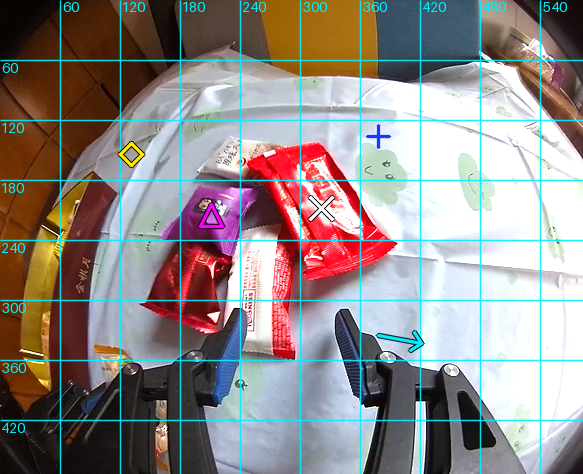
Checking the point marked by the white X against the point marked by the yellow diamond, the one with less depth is the point marked by the white X.
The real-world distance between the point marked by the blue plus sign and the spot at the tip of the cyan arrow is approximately 17.7 centimetres.
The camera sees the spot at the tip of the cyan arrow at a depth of 11.4 centimetres.
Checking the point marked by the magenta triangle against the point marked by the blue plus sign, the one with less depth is the point marked by the magenta triangle.
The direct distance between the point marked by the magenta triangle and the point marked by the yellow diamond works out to 26.9 centimetres.
